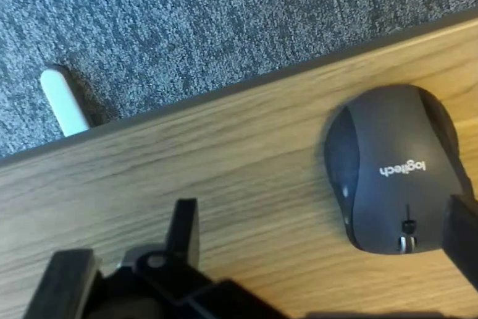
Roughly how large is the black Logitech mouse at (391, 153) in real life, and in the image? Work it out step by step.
Actual size ≈ 8.3 cm
Edges: (373, 89), (420, 251)
Apparent size = √((420 - 373)² + (251 - 89)²) = 169 px
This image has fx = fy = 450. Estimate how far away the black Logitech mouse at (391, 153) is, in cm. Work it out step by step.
Depth = focal length · actual size / apparent size = 450 · 8.3 / 169 = 22.1 cm
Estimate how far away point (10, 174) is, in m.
0.28
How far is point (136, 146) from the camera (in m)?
0.26
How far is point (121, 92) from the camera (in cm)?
105.8
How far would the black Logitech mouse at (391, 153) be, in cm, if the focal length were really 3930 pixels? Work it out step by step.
Depth = focal length · actual size / apparent size = 3930 · 8.3 / 169 = 193.0 cm
